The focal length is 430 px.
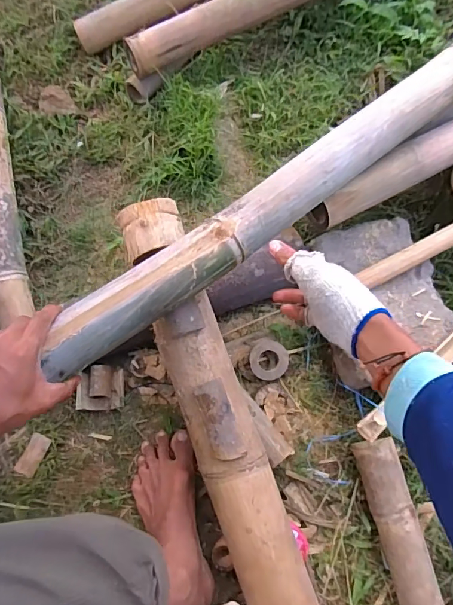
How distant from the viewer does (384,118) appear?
0.576 metres

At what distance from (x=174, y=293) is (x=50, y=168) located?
47.4cm

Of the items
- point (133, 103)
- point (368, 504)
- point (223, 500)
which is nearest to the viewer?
point (223, 500)

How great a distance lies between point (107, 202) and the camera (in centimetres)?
79.7

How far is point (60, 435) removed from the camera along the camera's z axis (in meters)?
0.651

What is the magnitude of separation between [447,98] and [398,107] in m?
0.084

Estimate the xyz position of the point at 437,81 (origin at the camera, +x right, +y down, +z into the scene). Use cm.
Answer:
(28.1, -29.5, 60.3)

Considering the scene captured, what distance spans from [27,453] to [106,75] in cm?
74.2

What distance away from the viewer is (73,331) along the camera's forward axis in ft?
1.529

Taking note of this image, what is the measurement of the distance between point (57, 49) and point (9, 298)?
22.19 inches

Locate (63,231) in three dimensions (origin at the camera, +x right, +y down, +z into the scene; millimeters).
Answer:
(-301, -130, 773)

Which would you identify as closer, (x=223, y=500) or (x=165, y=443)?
(x=223, y=500)

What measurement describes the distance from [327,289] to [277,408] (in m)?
0.300

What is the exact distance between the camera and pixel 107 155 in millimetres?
831

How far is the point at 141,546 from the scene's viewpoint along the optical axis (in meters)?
0.455

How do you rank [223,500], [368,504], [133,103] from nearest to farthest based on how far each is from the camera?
[223,500]
[368,504]
[133,103]

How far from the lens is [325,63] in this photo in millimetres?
900

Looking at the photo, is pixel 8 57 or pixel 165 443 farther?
pixel 8 57

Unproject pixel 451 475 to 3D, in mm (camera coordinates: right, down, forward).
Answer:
(167, 129, 323)

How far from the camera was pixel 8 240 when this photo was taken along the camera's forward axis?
0.704m

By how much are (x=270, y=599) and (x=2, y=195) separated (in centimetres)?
73.9

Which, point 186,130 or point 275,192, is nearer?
point 275,192

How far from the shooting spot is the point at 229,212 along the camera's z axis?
1.764 ft
